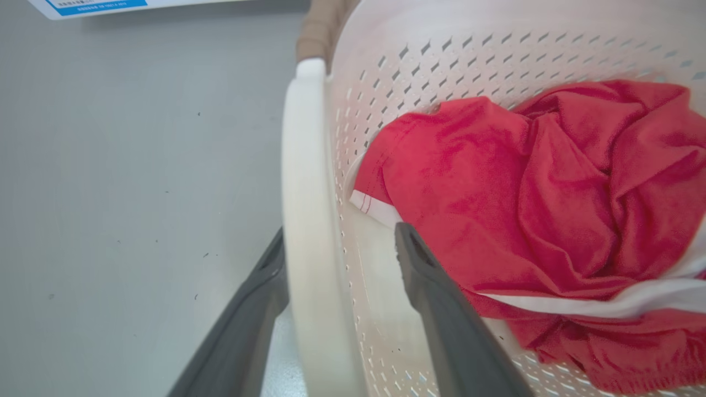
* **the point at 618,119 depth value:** 0.170 metres.
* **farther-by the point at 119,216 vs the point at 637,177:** 0.053 metres.
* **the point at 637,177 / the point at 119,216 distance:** 0.366 metres.
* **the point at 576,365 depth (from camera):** 0.169 metres.
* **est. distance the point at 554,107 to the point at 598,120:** 0.030 metres.
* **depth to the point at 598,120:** 0.175 metres.
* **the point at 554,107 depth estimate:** 0.194 metres.
